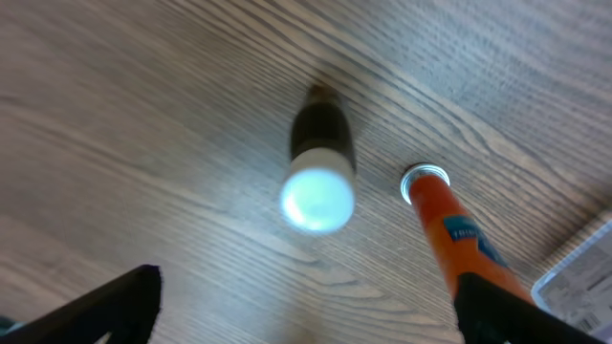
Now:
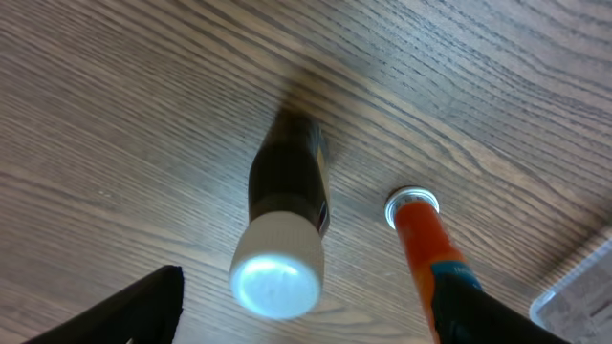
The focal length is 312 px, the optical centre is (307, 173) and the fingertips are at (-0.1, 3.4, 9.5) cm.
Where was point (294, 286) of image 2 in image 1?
[332, 196]
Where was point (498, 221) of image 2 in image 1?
[504, 200]
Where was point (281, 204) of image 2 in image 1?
[323, 141]
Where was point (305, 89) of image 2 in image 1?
[336, 69]
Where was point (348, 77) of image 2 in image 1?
[374, 60]
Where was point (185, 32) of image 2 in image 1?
[237, 14]
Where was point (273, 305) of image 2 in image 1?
[314, 213]
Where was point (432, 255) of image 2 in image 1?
[444, 212]
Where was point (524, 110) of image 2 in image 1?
[530, 96]
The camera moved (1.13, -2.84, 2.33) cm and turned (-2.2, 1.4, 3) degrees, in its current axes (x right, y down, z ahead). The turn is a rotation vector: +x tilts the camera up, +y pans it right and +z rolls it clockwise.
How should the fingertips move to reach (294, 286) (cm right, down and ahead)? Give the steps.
Match in image 1: (332, 196)
Lens distortion: small
Without the rotation = (332, 196) rotated by (2.2, -1.4, -3) degrees = (325, 183)
Shift in y = 183 - 286 = -103 px
Pixels from centre = 183 - 173 = 10 px
Depth = (focal length × move down - pixels from centre × move ahead) / shift = (312 × (-2.84) - 10 × 2.33) / (-103) = (-886.08 - 23.3) / (-103) = -909.38 / (-103) = 8.8 cm
Right of the camera = (x - centre x) × depth / focal length = (294 - 307) × 8.8 / 312 = -0.4 cm
Down from the camera = (y - centre y) × depth / focal length = (286 - 173) × 8.8 / 312 = 3.2 cm
Offset = (right, down, depth) - fingertips = (-0.4, 3.2, 8.8) - (-0.1, 3.4, 9.5) = (-0.3, -0.2, -0.7) cm
If I closed now, would that point be between the fingertips? yes
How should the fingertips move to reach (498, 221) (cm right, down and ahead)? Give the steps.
Match in image 1: (504, 200)
Lens distortion: small
Without the rotation = (504, 200) rotated by (2.2, -1.4, -3) degrees = (494, 178)
Shift in y = 178 - 221 = -43 px
Pixels from centre = 178 - 173 = 5 px
Depth = (focal length × move down - pixels from centre × move ahead) / shift = (312 × (-2.84) - 5 × 2.33) / (-43) = (-886.08 - 11.65) / (-43) = -897.73 / (-43) = 20.9 cm
Right of the camera = (x - centre x) × depth / focal length = (498 - 307) × 20.9 / 312 = 12.8 cm
Down from the camera = (y - centre y) × depth / focal length = (221 - 173) × 20.9 / 312 = 3.2 cm
Offset = (right, down, depth) - fingertips = (12.8, 3.2, 20.9) - (-0.1, 3.4, 9.5) = (12.9, -0.2, 11.4) cm
If I closed now, would that point be between the fingertips? no
